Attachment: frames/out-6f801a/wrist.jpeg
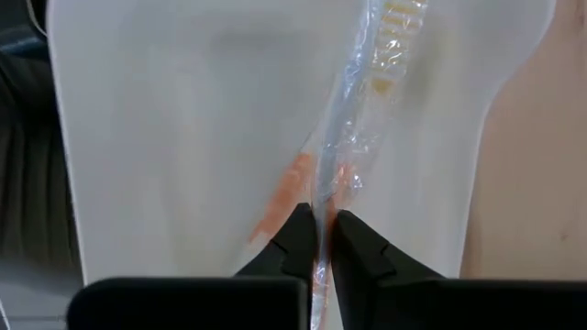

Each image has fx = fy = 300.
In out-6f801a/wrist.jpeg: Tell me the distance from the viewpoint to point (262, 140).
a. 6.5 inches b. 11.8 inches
a
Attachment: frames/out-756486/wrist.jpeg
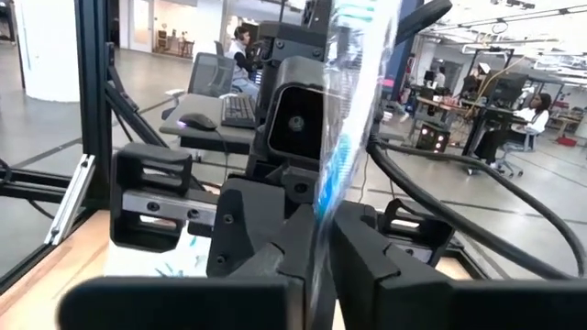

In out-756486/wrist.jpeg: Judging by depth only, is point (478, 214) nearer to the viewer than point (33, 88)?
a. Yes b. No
a
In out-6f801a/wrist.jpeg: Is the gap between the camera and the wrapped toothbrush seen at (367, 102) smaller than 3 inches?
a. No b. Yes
a
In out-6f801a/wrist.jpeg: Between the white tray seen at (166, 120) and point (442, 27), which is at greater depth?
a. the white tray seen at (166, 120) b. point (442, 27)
a
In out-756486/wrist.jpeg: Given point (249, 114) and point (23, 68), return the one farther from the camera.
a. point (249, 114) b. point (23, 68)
b
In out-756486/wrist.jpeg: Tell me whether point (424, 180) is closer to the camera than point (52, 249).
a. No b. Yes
a
